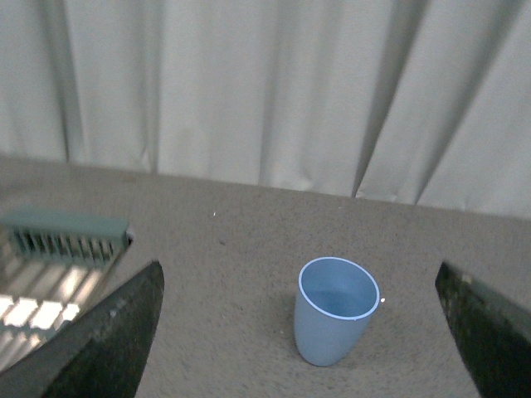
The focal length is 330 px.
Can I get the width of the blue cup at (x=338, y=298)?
0.073 m
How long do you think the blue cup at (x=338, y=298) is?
0.114 m
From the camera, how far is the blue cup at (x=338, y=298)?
0.378 m
